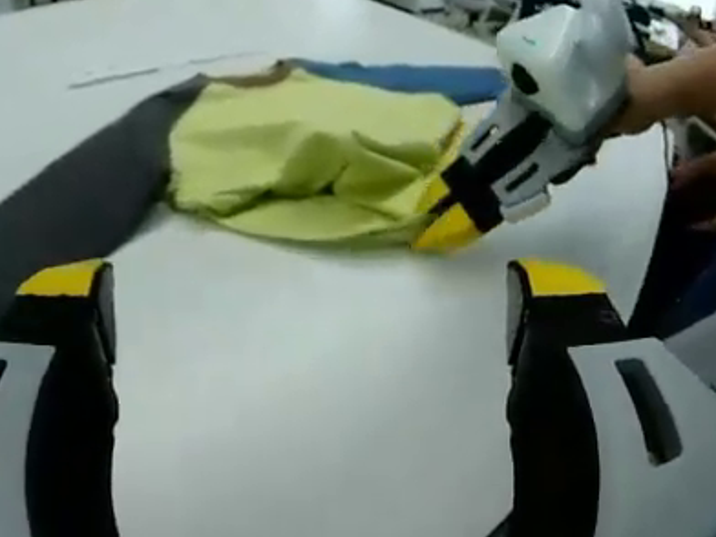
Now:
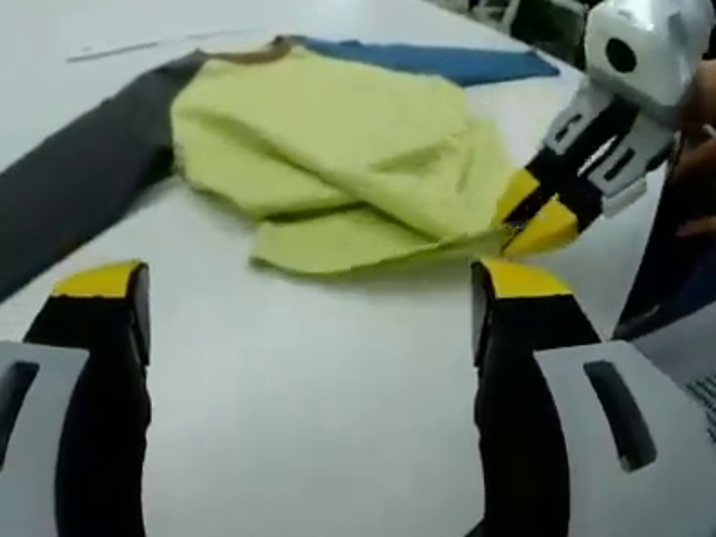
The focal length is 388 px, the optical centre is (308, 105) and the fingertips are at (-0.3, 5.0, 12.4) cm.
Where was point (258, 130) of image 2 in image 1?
[258, 152]
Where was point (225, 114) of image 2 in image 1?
[226, 137]
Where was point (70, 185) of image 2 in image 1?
[75, 207]
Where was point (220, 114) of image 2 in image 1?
[221, 137]
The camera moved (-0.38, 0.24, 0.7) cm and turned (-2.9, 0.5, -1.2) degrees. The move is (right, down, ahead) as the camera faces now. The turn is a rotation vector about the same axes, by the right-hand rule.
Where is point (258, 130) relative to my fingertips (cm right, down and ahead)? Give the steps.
Match in image 1: (258, 152)
Lens distortion: small
Without the rotation = (258, 152) rotated by (2.9, -0.5, 1.2) degrees = (254, 131)
Parallax in x = 254 − 258 = -4 px, too small to triangulate
Depth by eye ≈ 32.7 cm
Right of the camera = (x − centre x) × depth / focal length = (258 − 308) × 32.7 / 388 = -4.2 cm
Down from the camera = (y − centre y) × depth / focal length = (130 − 105) × 32.7 / 388 = 2.1 cm
From the fingertips = (right, down, depth) − fingertips = (-4.2, 2.1, 32.7) − (-0.3, 5.0, 12.4) = (-3.9, -2.9, 20.3) cm
Between the fingers? no
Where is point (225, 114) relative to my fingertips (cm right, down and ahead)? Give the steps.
Match in image 1: (226, 137)
Lens distortion: small
Without the rotation = (226, 137) rotated by (2.9, -0.5, 1.2) degrees = (222, 116)
Parallax in x = 222 − 225 = -3 px, too small to triangulate
Depth by eye ≈ 34.9 cm
Right of the camera = (x − centre x) × depth / focal length = (225 − 308) × 34.9 / 388 = -7.5 cm
Down from the camera = (y − centre y) × depth / focal length = (114 − 105) × 34.9 / 388 = 0.8 cm
From the fingertips = (right, down, depth) − fingertips = (-7.5, 0.8, 34.9) − (-0.3, 5.0, 12.4) = (-7.2, -4.2, 22.5) cm
Between the fingers? no
